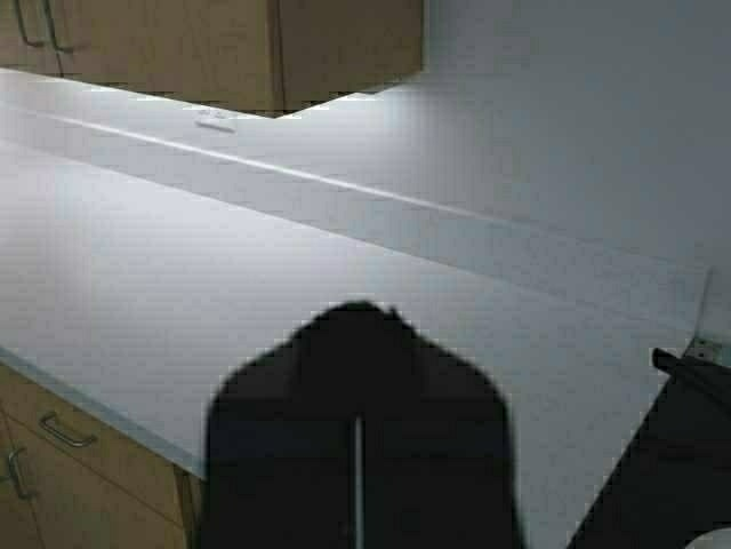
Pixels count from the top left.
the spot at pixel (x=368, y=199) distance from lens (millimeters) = 1394
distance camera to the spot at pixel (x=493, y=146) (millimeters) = 1198
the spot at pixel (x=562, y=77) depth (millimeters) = 1090
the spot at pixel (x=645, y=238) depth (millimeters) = 1105
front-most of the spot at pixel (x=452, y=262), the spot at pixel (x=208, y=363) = spot at pixel (x=208, y=363)
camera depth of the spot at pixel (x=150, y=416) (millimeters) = 938
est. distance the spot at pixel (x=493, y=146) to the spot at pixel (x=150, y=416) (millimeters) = 659
